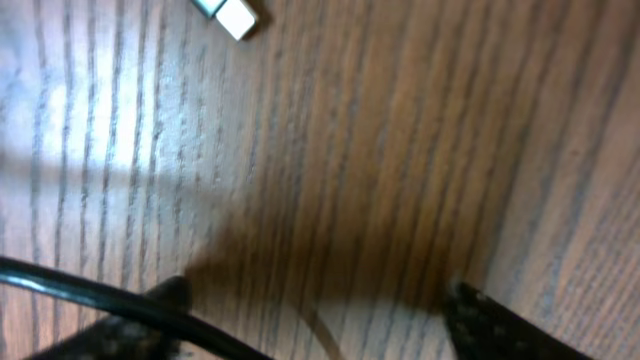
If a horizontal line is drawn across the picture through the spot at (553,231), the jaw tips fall below it.
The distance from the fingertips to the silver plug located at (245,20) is 7.5 cm.
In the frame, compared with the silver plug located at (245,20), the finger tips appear lower.
